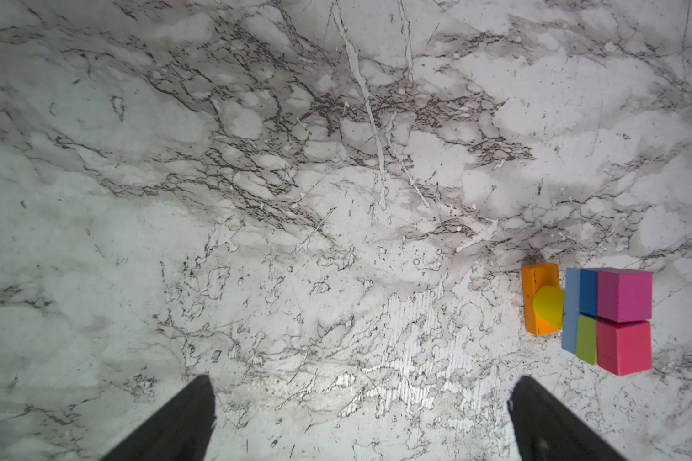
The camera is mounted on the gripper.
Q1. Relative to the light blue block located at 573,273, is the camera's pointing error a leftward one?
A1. Yes

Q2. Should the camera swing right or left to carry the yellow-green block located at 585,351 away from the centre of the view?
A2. Left

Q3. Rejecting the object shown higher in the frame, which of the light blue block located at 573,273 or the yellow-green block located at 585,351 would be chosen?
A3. The yellow-green block

